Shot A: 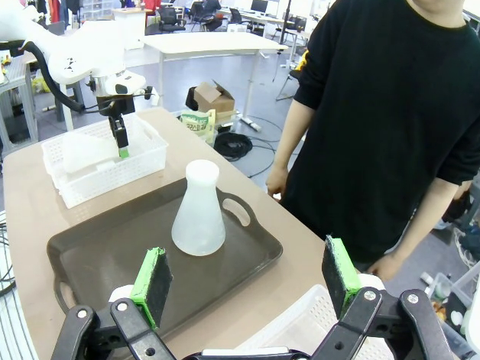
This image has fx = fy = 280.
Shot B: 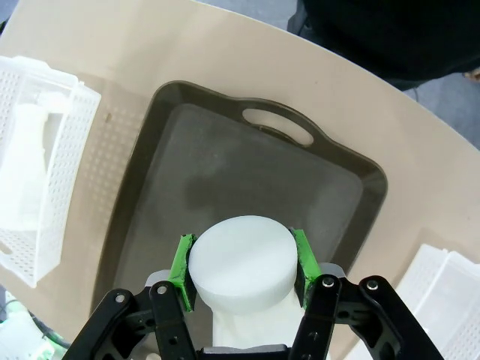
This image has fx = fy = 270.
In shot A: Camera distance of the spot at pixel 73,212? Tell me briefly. Close to 533 mm.
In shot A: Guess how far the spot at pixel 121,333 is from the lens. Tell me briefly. Approximately 75 mm.
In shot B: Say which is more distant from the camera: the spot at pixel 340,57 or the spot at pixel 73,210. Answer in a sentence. My answer is the spot at pixel 73,210.
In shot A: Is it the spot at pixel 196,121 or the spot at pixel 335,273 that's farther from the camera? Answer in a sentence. The spot at pixel 196,121, it's more distant.
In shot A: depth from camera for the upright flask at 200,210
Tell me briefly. Somewhere near 445 mm.
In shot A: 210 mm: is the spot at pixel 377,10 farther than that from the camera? yes
